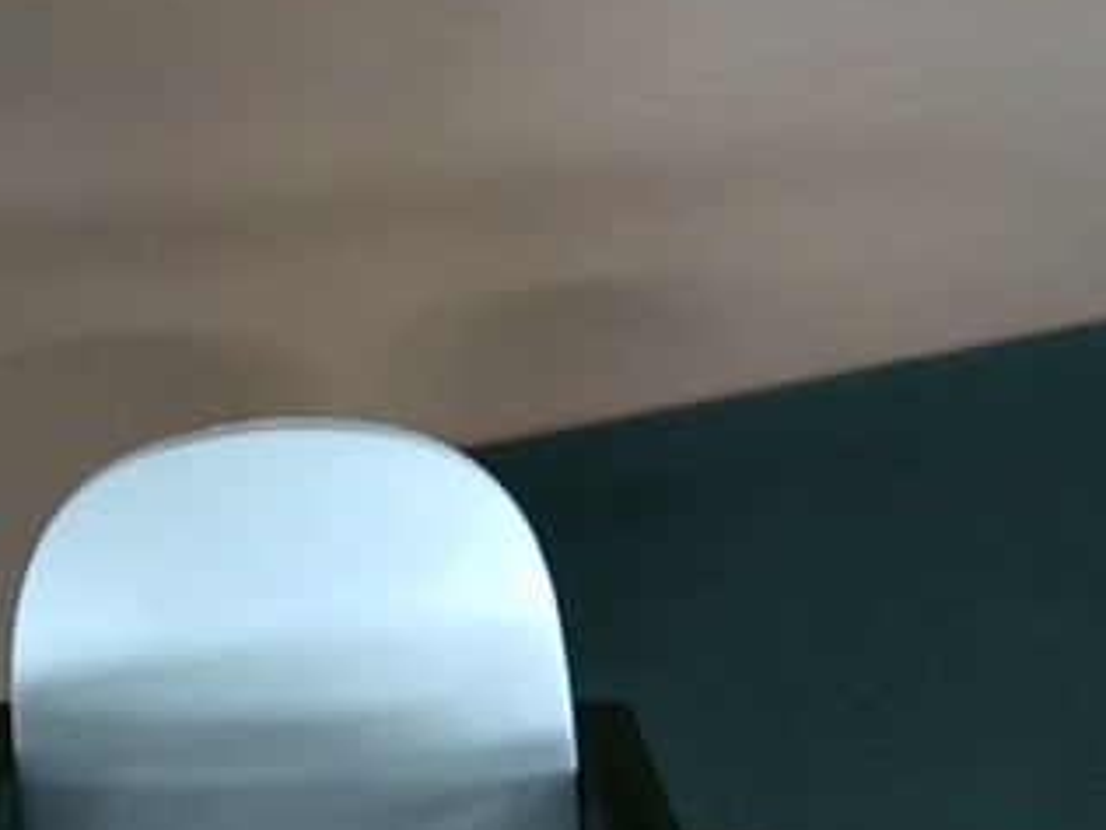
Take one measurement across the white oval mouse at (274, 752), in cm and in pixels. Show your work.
True size ~ 5.8 cm
Endpoints: (18, 765), (571, 738)
Size in the image = sqrt((571 - 18)**2 + (765 - 738)**2) = 554 px
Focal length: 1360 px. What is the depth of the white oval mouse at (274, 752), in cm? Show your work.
Depth = focal length * true size / size in the image = 1360 * 5.8 / 554 = 14.2 cm
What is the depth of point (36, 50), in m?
0.180
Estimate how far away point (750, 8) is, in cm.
18.0
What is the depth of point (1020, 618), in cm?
20.8
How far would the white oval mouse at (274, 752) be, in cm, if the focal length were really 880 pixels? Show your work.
Depth = focal length * true size / size in the image = 880 * 5.8 / 554 = 9.2 cm
